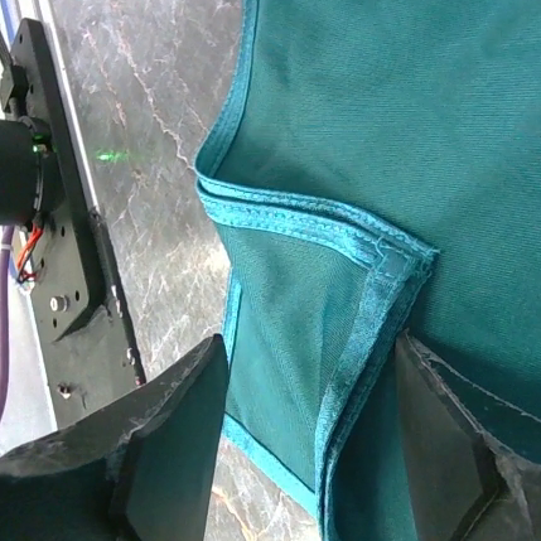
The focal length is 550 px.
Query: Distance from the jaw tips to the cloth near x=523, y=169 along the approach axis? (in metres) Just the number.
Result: 0.02
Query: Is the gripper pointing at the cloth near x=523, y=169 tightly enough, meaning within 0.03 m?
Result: No
